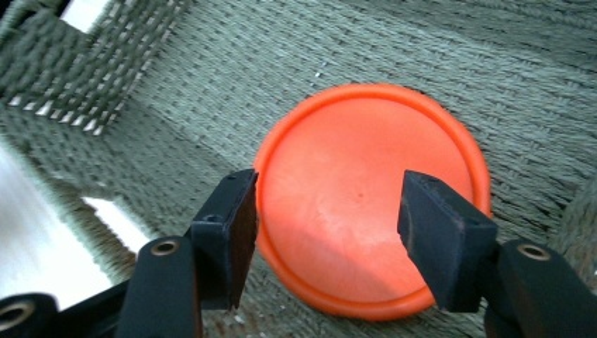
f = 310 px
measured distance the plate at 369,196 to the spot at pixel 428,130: 6 centimetres
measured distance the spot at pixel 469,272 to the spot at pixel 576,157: 16 centimetres
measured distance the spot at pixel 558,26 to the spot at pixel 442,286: 21 centimetres
